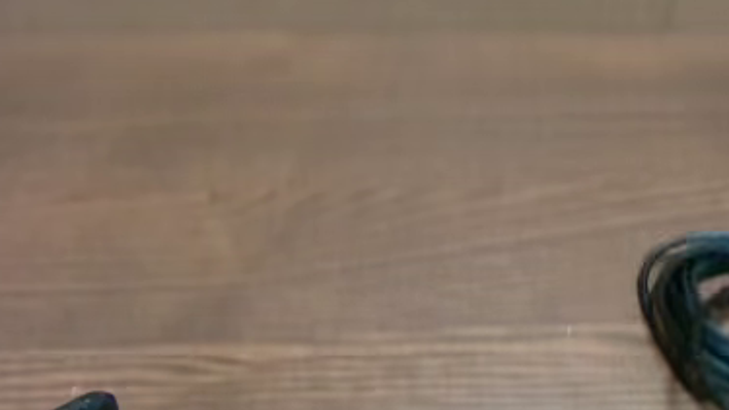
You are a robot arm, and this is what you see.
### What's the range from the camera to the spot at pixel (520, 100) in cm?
49.4 centimetres

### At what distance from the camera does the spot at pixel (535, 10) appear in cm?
59.5 centimetres

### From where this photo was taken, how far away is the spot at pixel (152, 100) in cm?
50.8 centimetres

